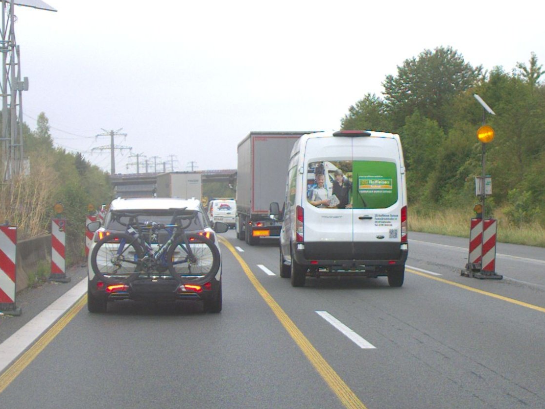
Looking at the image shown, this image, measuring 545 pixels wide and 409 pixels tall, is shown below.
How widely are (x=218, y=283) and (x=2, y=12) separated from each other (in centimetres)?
1785

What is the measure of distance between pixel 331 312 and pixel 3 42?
55.1 feet

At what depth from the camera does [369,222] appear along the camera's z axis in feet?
94.7

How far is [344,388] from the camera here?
13642 millimetres

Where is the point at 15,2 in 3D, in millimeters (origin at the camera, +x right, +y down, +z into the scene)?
(-5875, -4596, 38258)

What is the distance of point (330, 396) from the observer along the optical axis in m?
13.2

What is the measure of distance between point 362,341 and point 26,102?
20.7 metres

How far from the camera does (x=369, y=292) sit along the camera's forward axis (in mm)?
28259

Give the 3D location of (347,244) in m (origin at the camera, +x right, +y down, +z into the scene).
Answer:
(1.28, 0.67, 28.81)

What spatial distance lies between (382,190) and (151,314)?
8907mm

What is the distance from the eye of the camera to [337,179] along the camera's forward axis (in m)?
28.9

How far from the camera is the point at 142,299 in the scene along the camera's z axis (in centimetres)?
2103

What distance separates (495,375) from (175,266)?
23.9 feet

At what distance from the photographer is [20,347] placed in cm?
1726

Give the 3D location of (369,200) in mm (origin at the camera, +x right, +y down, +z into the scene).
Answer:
(1672, -63, 28927)

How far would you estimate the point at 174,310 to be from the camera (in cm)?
2104

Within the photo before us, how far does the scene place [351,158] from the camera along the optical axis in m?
29.0
